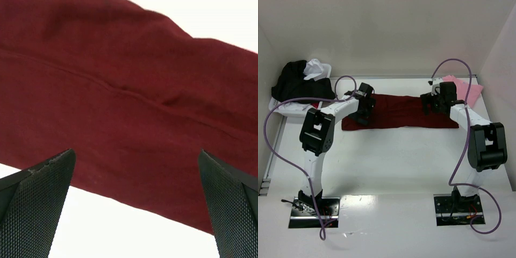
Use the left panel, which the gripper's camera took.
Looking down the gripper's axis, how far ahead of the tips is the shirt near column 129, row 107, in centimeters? Something like 7.6 centimeters.
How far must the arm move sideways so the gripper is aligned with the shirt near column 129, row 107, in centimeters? From here, 1.0 centimeters to the left.
